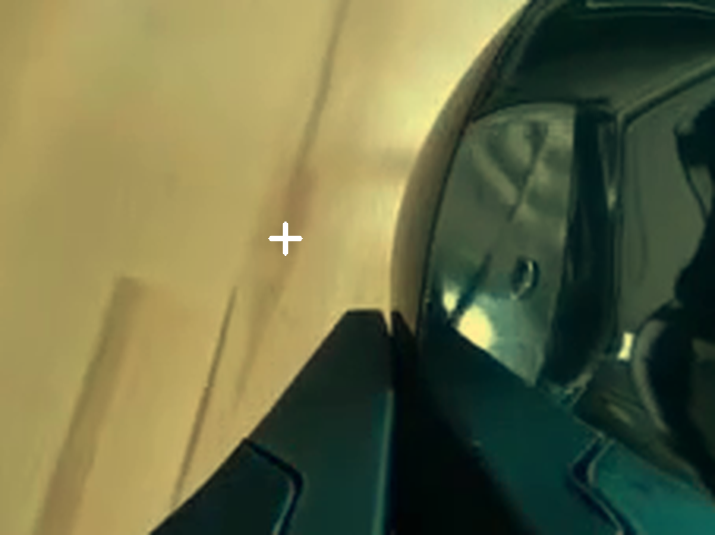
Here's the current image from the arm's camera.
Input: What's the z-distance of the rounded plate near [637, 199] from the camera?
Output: 0.132 m.
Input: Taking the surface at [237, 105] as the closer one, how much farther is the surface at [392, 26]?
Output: 0.060 m.
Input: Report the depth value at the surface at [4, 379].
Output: 0.281 m.
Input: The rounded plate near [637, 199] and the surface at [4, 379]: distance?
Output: 0.203 m.
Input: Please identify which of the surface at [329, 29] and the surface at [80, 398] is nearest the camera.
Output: The surface at [80, 398].
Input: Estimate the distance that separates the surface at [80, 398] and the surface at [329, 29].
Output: 0.165 m.
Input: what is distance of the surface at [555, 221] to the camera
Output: 0.125 m.
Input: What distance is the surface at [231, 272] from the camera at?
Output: 0.341 m.
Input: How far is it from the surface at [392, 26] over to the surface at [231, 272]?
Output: 0.129 m.
